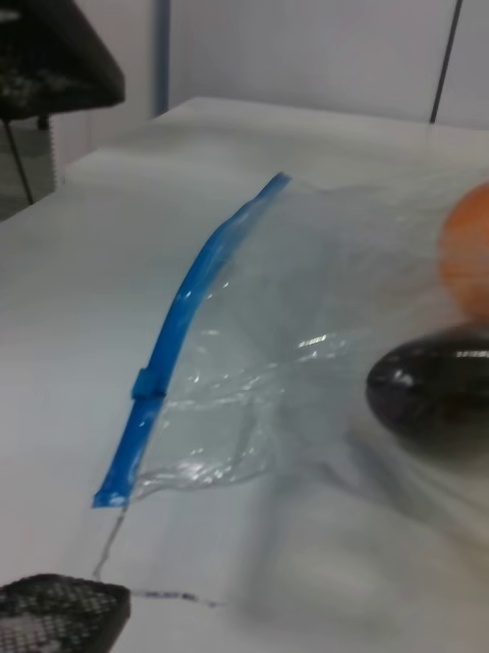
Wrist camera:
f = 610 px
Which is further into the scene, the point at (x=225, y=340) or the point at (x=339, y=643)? Probably the point at (x=225, y=340).
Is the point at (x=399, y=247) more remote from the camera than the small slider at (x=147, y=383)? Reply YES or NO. YES
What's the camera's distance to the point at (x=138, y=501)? It's roughly 232 mm from the lens.
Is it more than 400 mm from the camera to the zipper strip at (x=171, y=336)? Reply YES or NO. NO
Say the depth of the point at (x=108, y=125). It's 1400 mm away.
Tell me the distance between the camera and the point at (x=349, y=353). 331 mm.
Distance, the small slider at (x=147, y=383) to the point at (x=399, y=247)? That's roughly 310 mm.
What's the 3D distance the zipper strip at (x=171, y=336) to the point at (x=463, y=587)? approx 131 mm
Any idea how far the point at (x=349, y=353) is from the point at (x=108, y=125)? Best guess: 1219 mm.
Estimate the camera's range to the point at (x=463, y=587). 209 mm, roughly.
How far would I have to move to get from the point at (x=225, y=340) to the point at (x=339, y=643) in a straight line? Around 175 mm.
